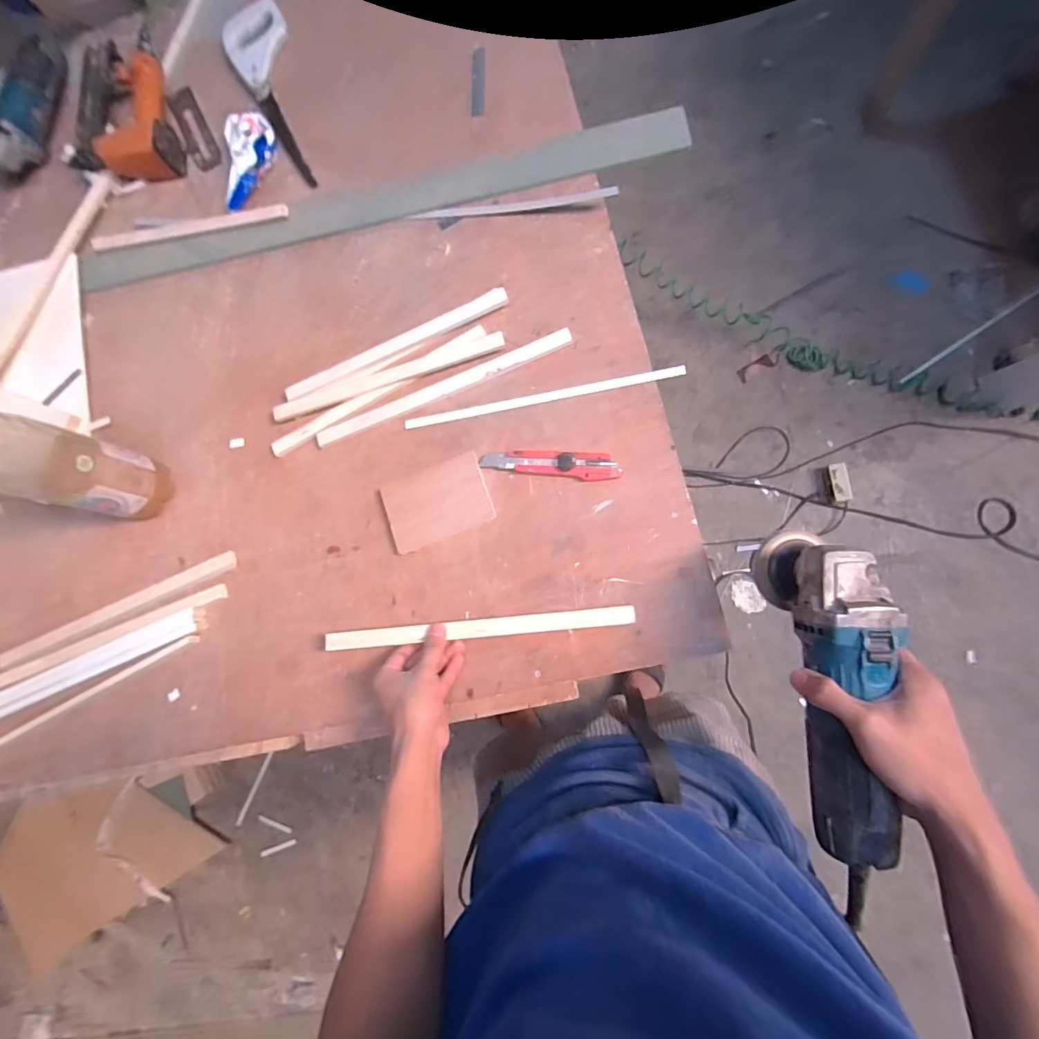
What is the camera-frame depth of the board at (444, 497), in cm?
59.3
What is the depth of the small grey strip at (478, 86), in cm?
69.7
